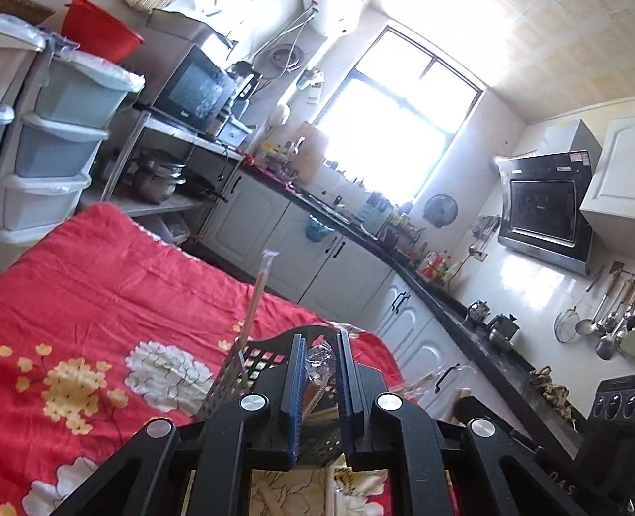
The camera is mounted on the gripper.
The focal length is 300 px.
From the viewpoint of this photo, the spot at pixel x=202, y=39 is 75.9 cm away.
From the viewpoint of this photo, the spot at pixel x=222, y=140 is 154.1 cm away.
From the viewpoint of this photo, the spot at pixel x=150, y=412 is 24.3 cm away.
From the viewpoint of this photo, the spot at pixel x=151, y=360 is 30.0 cm away.
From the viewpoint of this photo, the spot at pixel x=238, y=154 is 173.7 cm away.
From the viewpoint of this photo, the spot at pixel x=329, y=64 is 224.1 cm away.
